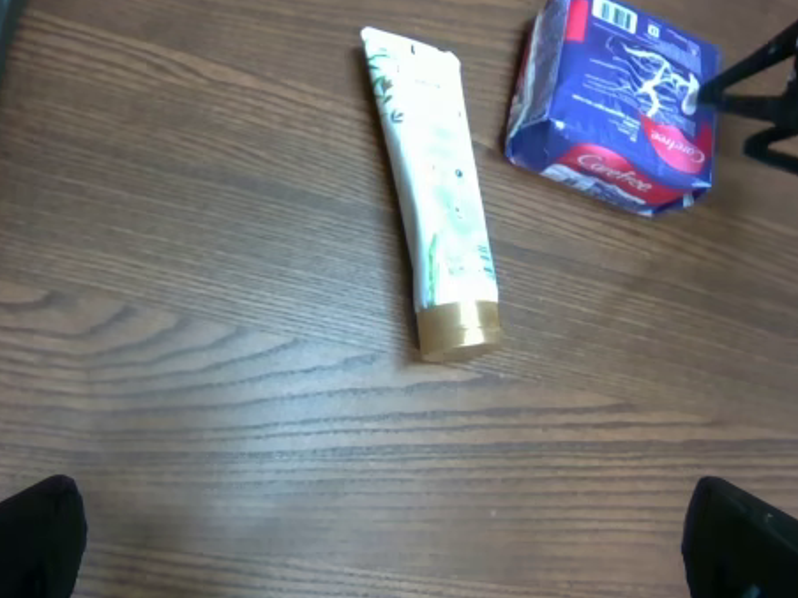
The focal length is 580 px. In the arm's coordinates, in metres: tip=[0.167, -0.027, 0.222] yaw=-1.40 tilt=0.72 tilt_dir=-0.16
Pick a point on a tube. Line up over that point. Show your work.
Tube: at (414, 69)
Going straight down, the gripper lands at: (255, 456)
Offset right in the image ≈ 0.083 m
Offset up in the image ≈ 0.234 m
Image right, in the arm's axes = (cos(yaw), sin(yaw)) = (cos(-1.40), sin(-1.40)) = (0.170, -0.985)
Image up, in the arm's axes = (-sin(yaw), cos(yaw)) = (0.985, 0.170)
Move = offset right × image right + offset up × image up = 0.083 × (0.170, -0.985) + 0.234 × (0.985, 0.170) = (0.245, -0.042) m
Target = tip + move = (0.167, -0.027) + (0.245, -0.042) = (0.412, -0.069) m
Distance to move = √(0.245² + (-0.042)²) = 0.249 m
Already lined up (within 0.02 m)? 0.249 ≥ 0.02, so no
